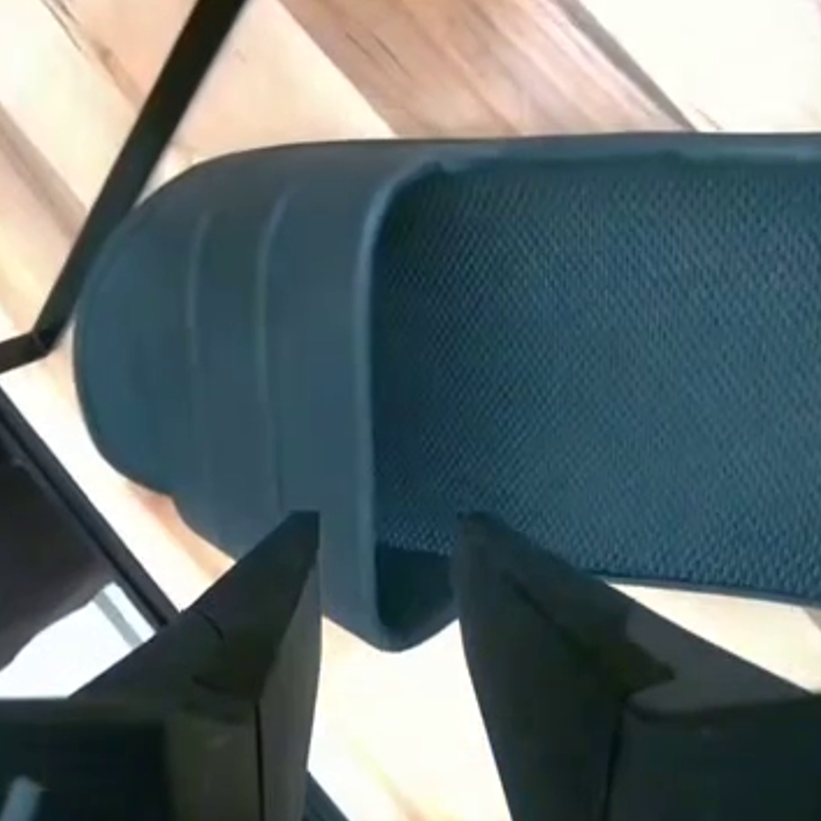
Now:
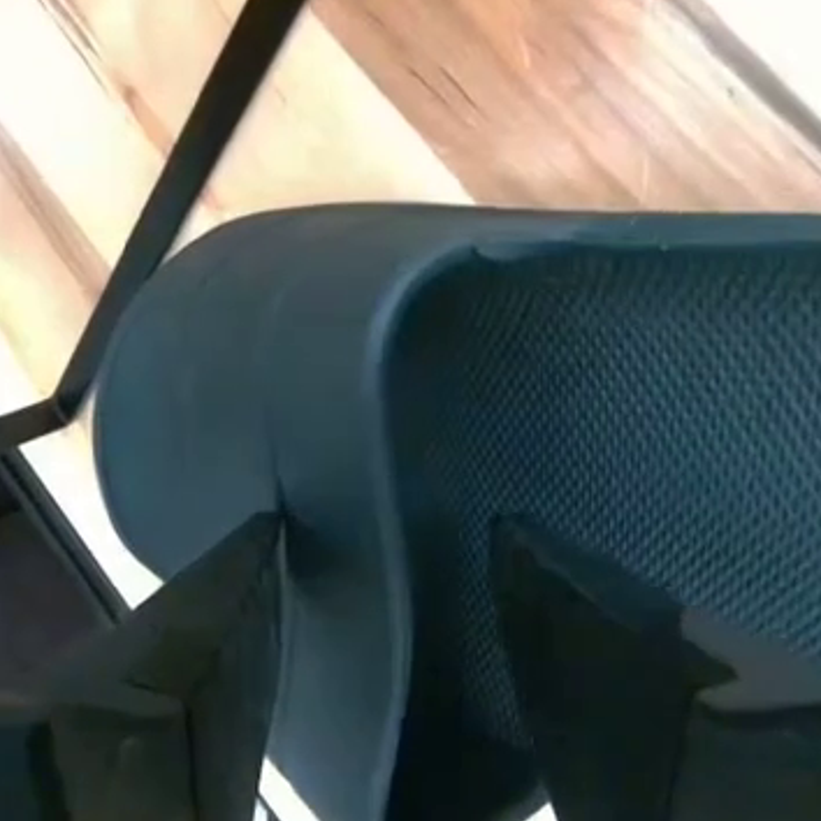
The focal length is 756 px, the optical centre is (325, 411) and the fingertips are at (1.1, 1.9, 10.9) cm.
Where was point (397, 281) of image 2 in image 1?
[379, 192]
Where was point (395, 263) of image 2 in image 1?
[375, 177]
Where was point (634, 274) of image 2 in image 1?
[545, 178]
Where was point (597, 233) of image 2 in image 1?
[515, 150]
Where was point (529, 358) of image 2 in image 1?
[474, 249]
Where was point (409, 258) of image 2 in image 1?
[386, 172]
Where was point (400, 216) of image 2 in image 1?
[357, 146]
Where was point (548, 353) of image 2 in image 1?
[488, 245]
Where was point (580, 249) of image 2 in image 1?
[505, 161]
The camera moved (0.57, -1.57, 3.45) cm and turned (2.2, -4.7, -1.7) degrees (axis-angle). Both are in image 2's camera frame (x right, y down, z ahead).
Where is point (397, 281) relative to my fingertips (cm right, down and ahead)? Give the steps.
In image 1: (379, 192)
Lens distortion: small
Without the rotation = (379, 192) rotated by (-2.2, 4.7, 1.7) degrees = (447, 224)
Parallax in y = 224 - 281 = -57 px
Pixels from centre = 224 - 411 = -187 px
Depth = (focal length * move down - pixels from centre * move ahead) / parallax = (756 * (-1.57) - (-187) * 3.45) / (-57) = (-1186.92 - (-645.15)) / (-57) = -541.77 / (-57) = 9.5 cm
Right of the camera = (x - centre x) * depth / focal length = (397 - 325) * 9.5 / 756 = 0.9 cm
Down from the camera = (y - centre y) * depth / focal length = (281 - 411) * 9.5 / 756 = -1.6 cm
From the fingertips = (right, down, depth) - fingertips = (0.9, -1.6, 9.5) - (1.1, 1.9, 10.9) = (-0.2, -3.5, -1.4) cm
If I closed now, would that point be between the fingertips? no
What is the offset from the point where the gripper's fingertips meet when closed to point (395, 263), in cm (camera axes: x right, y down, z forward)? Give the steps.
In image 1: (375, 177)
Lens distortion: small
Without the rotation = (375, 177) rotated by (-2.2, 4.7, 1.7) degrees = (443, 209)
Parallax in y = 209 - 263 = -54 px
Pixels from centre = 209 - 411 = -202 px
Depth = (focal length * move down - pixels from centre * move ahead) / parallax = (756 * (-1.57) - (-202) * 3.45) / (-54) = (-1186.92 - (-696.9)) / (-54) = -490.02 / (-54) = 9.1 cm
Right of the camera = (x - centre x) * depth / focal length = (395 - 325) * 9.1 / 756 = 0.8 cm
Down from the camera = (y - centre y) * depth / focal length = (263 - 411) * 9.1 / 756 = -1.8 cm
From the fingertips = (right, down, depth) - fingertips = (0.8, -1.8, 9.1) - (1.1, 1.9, 10.9) = (-0.3, -3.7, -1.8) cm
If I closed now, would that point be between the fingertips? no
